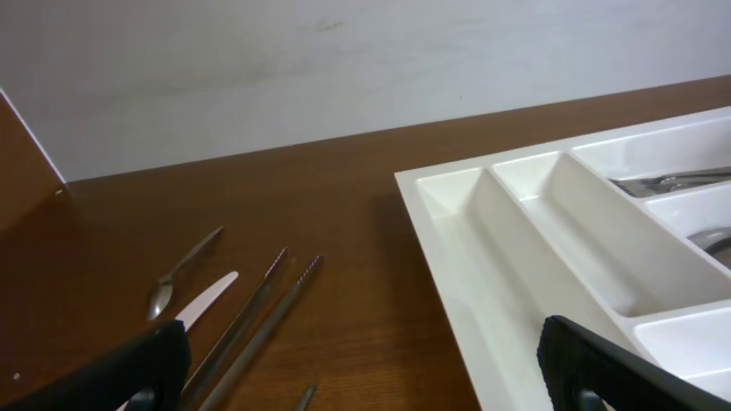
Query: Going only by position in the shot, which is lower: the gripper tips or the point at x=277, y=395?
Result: the point at x=277, y=395
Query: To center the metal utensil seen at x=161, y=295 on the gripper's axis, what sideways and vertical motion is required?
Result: left: 199 mm / down: 162 mm
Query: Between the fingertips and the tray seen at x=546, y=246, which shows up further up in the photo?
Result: the tray seen at x=546, y=246
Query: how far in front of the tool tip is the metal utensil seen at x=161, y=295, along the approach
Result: 212 mm
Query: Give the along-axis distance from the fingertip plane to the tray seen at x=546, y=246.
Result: 171 mm
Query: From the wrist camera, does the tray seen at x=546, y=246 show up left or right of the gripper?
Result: right
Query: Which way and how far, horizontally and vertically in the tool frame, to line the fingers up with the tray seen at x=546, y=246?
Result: right: 138 mm / down: 80 mm
